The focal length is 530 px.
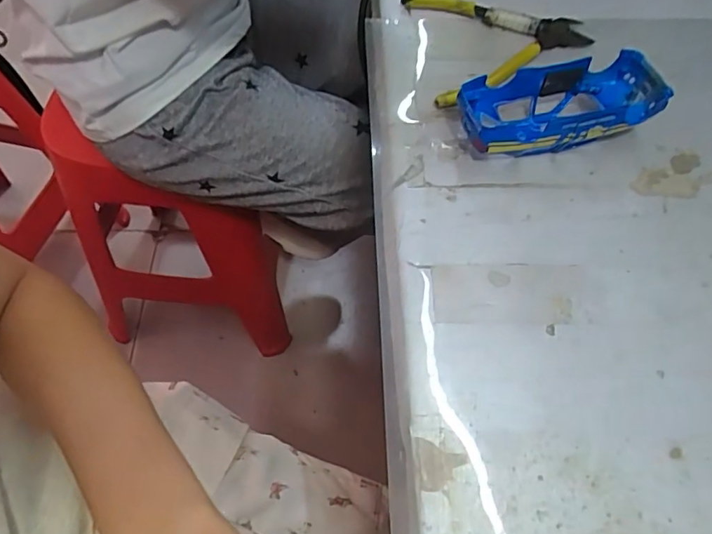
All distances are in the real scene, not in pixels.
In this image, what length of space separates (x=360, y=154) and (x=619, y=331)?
0.394 meters

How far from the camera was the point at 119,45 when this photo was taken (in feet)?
1.807

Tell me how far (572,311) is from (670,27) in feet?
1.049

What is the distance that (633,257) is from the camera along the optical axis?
1.061 ft

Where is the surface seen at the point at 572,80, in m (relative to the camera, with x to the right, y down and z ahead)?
(0.151, -0.130, 0.376)

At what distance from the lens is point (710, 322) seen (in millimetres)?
299

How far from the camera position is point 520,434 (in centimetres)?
26.2

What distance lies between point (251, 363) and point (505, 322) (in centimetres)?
84.9

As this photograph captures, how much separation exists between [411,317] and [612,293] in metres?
0.119

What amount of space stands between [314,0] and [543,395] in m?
0.570

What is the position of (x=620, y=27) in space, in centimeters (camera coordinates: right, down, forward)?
(22.2, -20.1, 45.4)

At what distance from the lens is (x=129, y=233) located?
1247mm

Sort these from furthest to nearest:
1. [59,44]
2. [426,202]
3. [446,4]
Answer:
[59,44]
[446,4]
[426,202]

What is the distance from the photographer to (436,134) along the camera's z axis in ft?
1.245

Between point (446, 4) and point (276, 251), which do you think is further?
point (276, 251)

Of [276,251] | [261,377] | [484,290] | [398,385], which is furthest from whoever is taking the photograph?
[276,251]

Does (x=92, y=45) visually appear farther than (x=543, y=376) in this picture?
Yes

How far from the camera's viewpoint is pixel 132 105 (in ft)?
1.960

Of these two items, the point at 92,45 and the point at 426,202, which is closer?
the point at 426,202

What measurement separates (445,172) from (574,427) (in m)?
0.177

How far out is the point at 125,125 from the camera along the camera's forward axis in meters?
0.608

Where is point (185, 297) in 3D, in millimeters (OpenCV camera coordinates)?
(-302, 55, 934)

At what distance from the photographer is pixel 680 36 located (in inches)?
18.06
